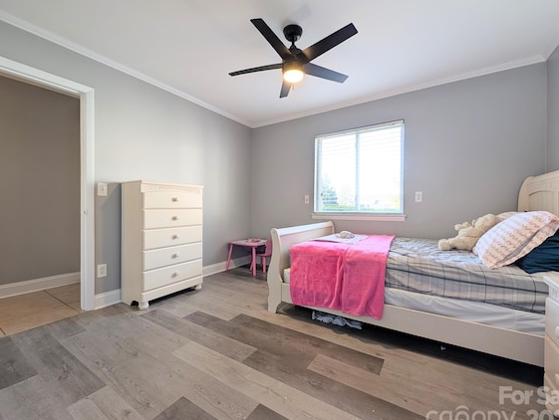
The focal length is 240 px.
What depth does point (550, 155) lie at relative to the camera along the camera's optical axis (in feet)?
6.83

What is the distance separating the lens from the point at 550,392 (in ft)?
3.56

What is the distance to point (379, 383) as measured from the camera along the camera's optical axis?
4.30 ft

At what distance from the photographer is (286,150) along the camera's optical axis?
3.73 m

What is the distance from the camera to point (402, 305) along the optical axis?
1.65 m

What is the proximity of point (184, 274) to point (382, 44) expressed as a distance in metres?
2.93

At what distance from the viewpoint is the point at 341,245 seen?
2061mm

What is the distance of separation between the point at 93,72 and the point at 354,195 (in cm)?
313

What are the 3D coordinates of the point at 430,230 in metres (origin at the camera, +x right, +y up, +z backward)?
(1.74, -0.23, -2.68)

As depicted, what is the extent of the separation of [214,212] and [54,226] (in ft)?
6.21

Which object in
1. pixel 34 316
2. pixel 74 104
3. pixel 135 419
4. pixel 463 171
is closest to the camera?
pixel 135 419

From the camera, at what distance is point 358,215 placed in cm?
311

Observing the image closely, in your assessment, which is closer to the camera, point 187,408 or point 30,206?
point 187,408

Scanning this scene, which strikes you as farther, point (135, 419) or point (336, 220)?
point (336, 220)

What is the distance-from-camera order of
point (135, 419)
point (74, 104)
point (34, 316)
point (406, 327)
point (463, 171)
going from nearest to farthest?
1. point (135, 419)
2. point (406, 327)
3. point (34, 316)
4. point (463, 171)
5. point (74, 104)

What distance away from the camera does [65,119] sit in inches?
117

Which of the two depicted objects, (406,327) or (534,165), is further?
(534,165)

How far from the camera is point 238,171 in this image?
3881mm

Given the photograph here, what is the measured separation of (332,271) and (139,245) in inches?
70.5

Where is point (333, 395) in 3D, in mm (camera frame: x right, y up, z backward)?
(279, -950, -1231)

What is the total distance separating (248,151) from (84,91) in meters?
2.28

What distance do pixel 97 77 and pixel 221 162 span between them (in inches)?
65.9

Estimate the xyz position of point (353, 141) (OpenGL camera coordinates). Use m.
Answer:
(1.02, 0.94, -3.20)
